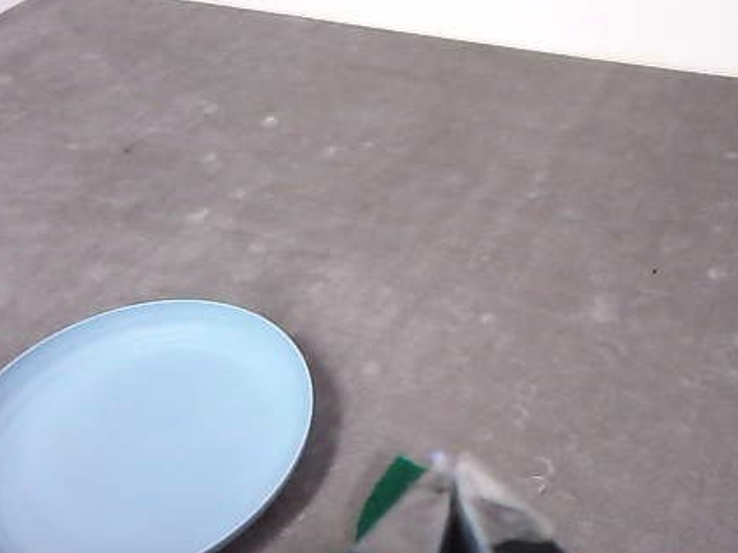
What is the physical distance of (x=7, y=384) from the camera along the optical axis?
1.618ft

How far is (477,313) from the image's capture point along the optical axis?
52.0cm

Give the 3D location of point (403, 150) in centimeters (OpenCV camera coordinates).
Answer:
(3.0, -10.7, 67.8)

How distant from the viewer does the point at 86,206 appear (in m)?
0.662

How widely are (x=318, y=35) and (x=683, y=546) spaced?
66.0cm

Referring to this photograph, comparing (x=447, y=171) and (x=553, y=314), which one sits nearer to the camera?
(x=553, y=314)

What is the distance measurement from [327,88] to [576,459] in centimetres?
47.8

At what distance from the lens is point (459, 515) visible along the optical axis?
0.109m

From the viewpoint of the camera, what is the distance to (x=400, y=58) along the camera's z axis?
0.808m

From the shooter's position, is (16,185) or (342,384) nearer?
(342,384)

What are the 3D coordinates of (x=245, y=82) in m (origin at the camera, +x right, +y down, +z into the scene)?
(-0.118, -0.187, 0.798)

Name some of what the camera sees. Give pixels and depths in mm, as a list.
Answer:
- plate [129,442]: 466 mm

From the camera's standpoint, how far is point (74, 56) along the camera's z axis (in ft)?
2.884

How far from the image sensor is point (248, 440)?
0.456 m

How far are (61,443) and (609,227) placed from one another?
390 mm

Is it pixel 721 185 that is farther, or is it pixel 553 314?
pixel 721 185

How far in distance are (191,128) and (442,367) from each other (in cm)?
37.7

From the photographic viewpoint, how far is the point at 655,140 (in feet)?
2.132
